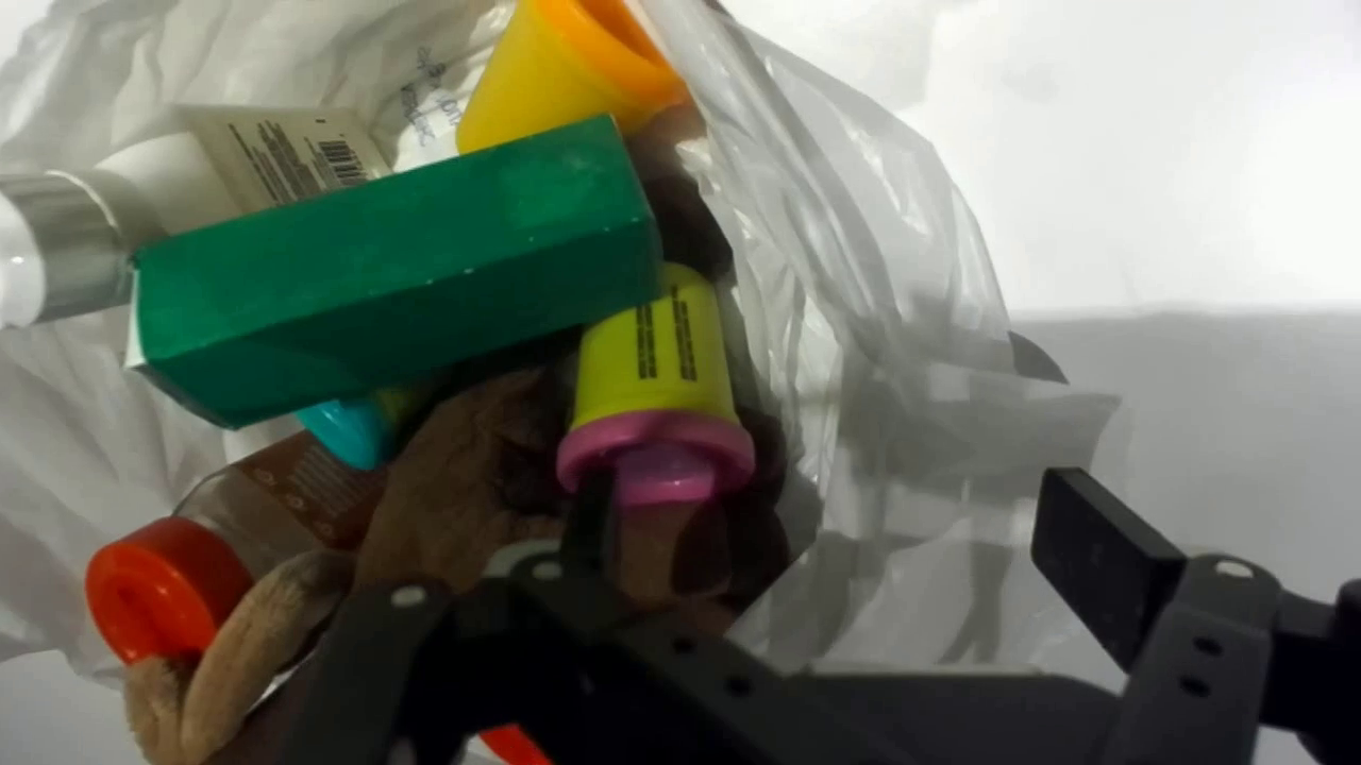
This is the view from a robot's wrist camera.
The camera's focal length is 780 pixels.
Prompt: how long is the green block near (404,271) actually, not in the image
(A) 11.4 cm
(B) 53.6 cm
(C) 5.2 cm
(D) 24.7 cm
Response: A

